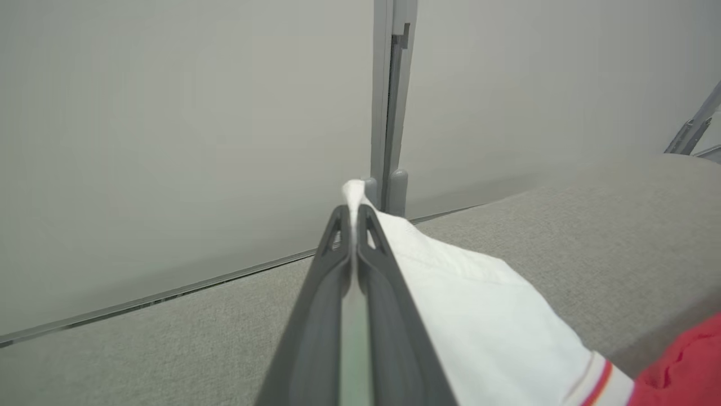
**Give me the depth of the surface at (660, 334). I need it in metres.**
0.189

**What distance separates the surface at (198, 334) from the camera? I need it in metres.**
0.209

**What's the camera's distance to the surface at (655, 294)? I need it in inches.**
8.5

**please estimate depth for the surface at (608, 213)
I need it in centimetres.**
30.2

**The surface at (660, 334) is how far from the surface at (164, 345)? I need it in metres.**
0.370

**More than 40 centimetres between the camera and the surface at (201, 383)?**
no

